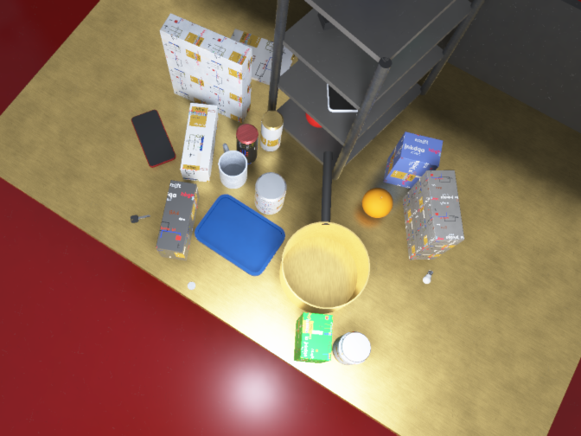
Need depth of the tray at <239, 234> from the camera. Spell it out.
one hundred thirty-four centimetres
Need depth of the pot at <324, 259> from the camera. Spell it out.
one hundred thirty-four centimetres
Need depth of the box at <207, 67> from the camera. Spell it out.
one hundred twenty-four centimetres
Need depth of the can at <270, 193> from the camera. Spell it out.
one hundred twenty-seven centimetres
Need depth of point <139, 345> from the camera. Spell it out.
two hundred thirteen centimetres
